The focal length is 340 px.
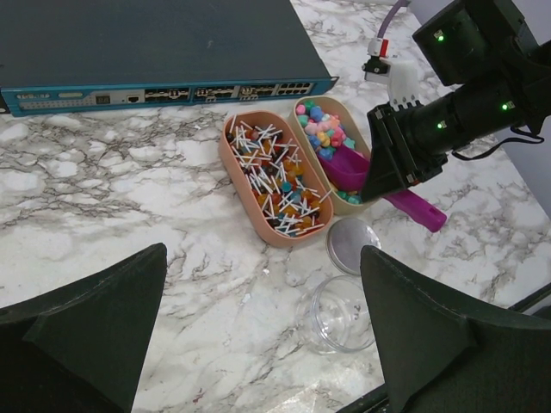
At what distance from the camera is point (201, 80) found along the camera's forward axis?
0.457m

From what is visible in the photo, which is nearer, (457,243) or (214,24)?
(214,24)

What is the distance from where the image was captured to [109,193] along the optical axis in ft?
1.286

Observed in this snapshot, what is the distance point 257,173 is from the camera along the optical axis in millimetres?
448

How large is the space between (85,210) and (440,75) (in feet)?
1.294

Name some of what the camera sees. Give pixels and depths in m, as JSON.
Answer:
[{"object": "counter", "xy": [104, 198], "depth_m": 0.387}]

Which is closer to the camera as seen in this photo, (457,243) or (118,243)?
(118,243)

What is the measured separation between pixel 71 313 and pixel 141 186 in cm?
35.3

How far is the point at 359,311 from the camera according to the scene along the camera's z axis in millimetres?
441

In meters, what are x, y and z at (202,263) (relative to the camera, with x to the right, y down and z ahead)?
(-0.089, 0.062, 0.396)

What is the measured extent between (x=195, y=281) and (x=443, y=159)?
0.326m

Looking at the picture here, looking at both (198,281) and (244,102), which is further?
(244,102)

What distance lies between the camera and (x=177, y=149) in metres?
0.448

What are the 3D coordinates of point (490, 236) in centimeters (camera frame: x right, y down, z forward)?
(37.6, 4.5, 59.3)

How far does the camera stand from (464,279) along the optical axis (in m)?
0.529

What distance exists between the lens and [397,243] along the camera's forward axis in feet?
1.676

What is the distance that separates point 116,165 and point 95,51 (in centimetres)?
14.8

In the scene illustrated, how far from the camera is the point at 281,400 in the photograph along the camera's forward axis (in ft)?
1.191
